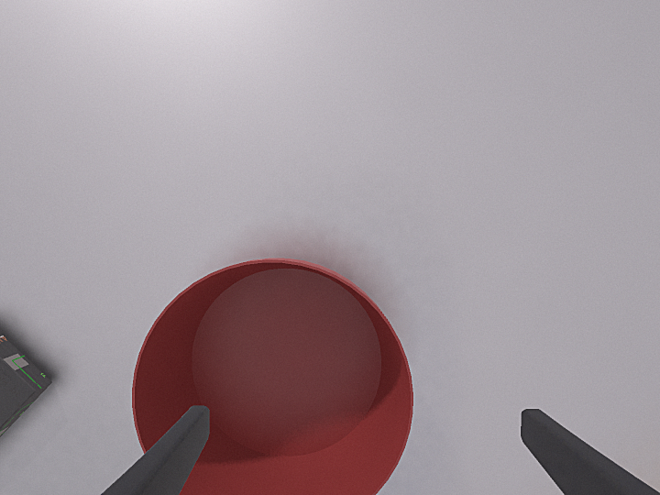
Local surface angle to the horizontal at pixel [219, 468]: 81 degrees
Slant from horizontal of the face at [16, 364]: 89 degrees
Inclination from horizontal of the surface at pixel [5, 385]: 0 degrees
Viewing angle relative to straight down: 2 degrees
